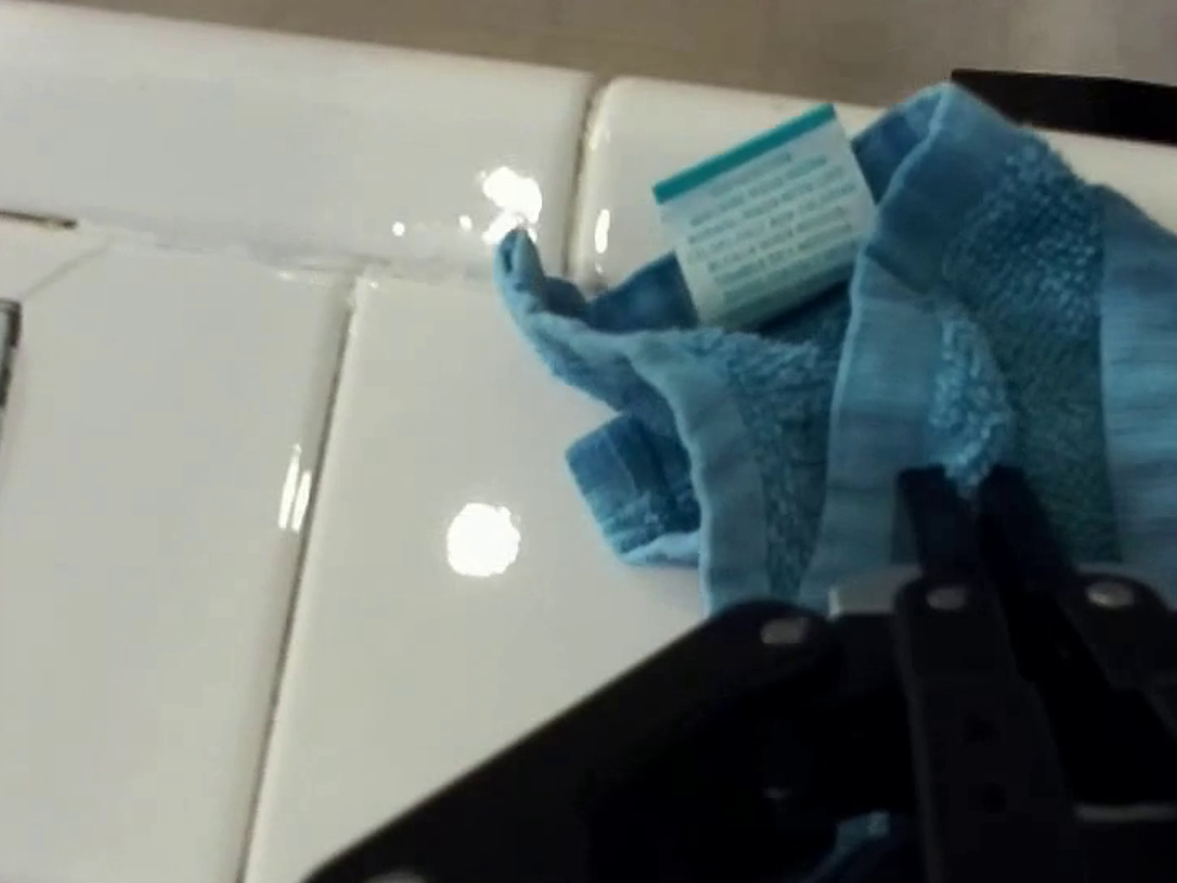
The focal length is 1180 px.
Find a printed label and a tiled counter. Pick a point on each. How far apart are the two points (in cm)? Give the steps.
Printed label: pixel (764, 213), depth ≈ 17.9 cm
Tiled counter: pixel (123, 574), depth ≈ 20.0 cm
Difference across the image ≈ 12.3 cm
Depth difference = 20.0 - 17.9 = 2.1 cm
Distance = √(difference across the image² + depth difference²) = √(12.3² + 2.1²) = 12.5 cm
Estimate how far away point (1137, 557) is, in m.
0.154
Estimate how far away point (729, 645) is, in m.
0.118
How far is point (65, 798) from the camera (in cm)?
19.6
